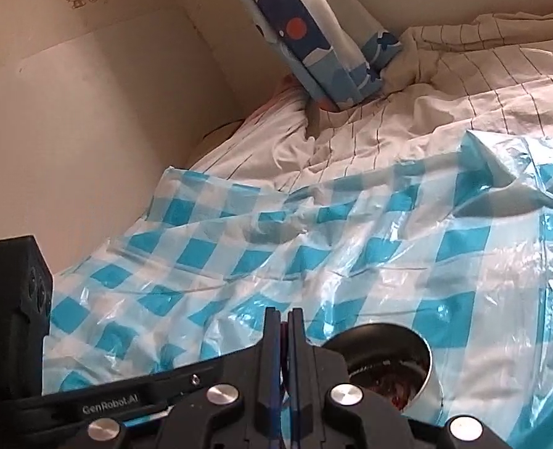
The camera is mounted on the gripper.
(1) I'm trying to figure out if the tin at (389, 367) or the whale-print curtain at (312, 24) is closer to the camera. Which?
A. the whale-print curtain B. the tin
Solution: B. the tin
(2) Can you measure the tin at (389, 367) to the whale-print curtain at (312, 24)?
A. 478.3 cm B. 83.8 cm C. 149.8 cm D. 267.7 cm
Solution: B. 83.8 cm
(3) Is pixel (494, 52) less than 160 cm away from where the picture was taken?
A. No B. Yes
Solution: B. Yes
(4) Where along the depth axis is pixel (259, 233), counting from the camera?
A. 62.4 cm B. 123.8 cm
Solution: A. 62.4 cm
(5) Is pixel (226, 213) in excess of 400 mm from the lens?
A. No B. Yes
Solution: B. Yes
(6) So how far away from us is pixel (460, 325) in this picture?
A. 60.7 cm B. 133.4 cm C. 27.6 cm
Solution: C. 27.6 cm
